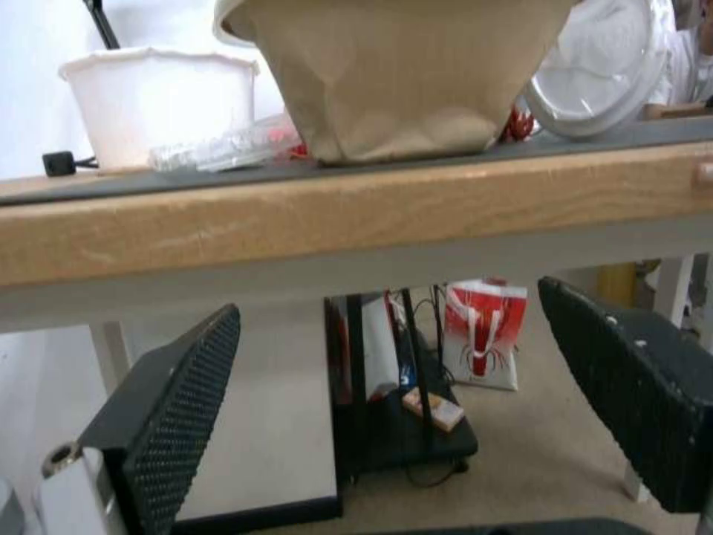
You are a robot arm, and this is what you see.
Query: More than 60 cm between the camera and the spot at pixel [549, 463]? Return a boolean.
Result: true
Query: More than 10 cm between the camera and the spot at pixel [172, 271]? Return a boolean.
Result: true
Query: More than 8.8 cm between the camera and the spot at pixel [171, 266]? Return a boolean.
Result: true
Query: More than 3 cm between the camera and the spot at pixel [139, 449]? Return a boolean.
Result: true
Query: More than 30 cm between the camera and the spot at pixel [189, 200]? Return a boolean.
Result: false
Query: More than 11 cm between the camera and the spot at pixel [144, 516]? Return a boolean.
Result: false
